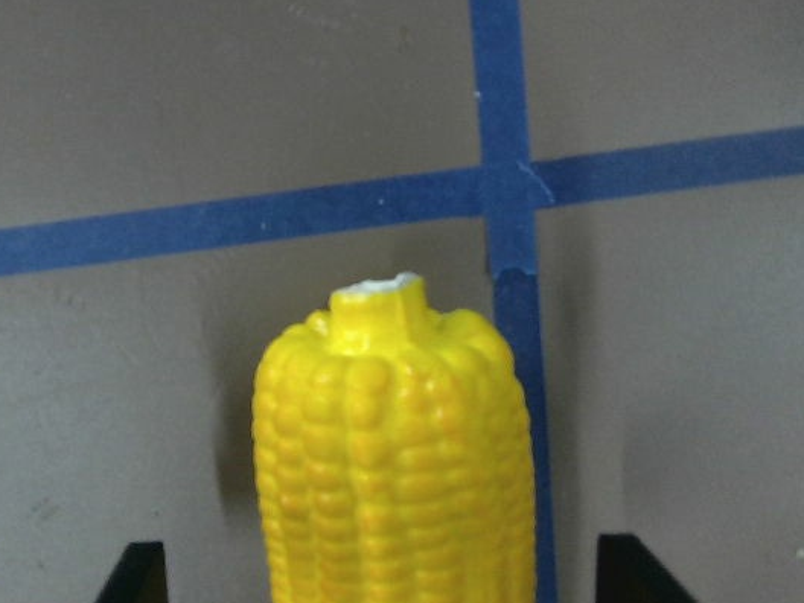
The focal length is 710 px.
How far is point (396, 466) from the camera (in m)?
0.112
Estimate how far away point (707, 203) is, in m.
0.148
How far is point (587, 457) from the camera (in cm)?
16.0
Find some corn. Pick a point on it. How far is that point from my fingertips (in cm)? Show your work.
Where the fingertips would meet: at (377, 553), depth: about 16.0 cm
Corn: at (393, 442), depth: about 11.2 cm
Forward = object depth - fingertip depth = 11.2 - 16.0 = -4.8 cm
Right of the fingertips: about -0.1 cm
Down from the fingertips: about -3.5 cm
Straight-line distance = sqrt(forward^2 + right^2 + down^2) = sqrt((-4.8)^2 + (-0.1)^2 + (-3.5)^2) = 5.9 cm
